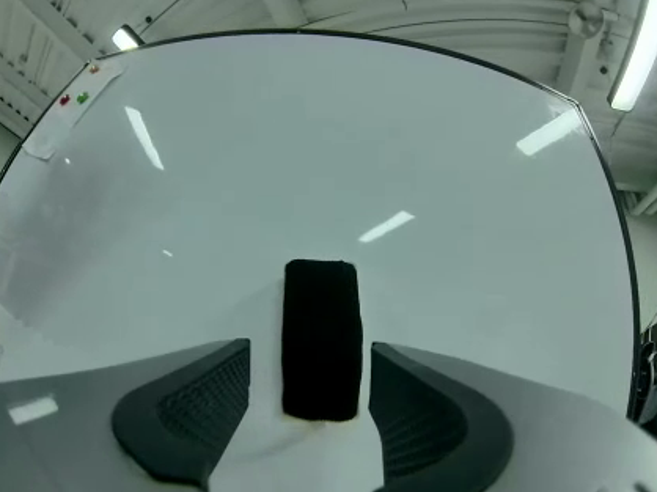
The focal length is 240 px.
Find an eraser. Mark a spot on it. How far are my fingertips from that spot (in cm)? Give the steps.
Where the fingertips would meet: pixel (295, 347), depth ≈ 10.7 cm
Eraser: pixel (321, 338), depth ≈ 15.7 cm
Ahead = object depth − fingertip depth = 15.7 − 10.7 = 5.0 cm
Right of the fingertips ≈ 1.5 cm
Down from the fingertips ≈ 1.8 cm
Distance = √(ahead² + right² + down²) = √(5.0² + 1.5² + 1.8²) = 5.5 cm
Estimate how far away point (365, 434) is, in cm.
14.5
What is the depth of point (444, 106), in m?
0.246
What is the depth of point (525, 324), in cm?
16.1
